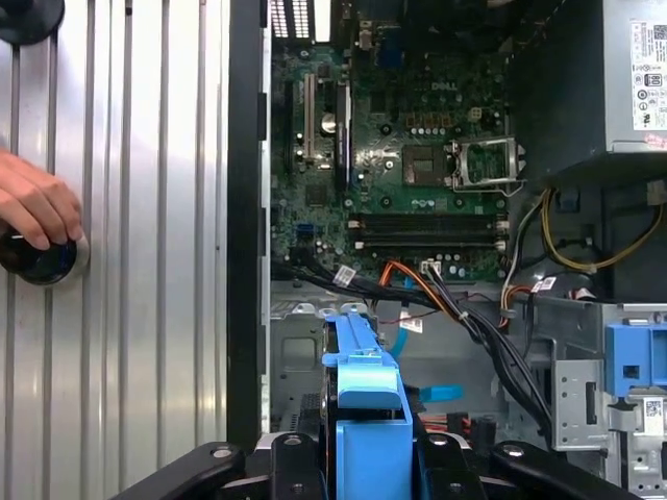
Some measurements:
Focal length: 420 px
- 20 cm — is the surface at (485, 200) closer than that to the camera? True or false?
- false
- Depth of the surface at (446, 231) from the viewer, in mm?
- 414 mm
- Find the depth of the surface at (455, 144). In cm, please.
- 42.0 cm
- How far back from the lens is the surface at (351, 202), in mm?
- 419 mm
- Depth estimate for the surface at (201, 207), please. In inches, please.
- 17.3 in
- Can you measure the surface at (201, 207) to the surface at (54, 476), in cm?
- 31.9 cm
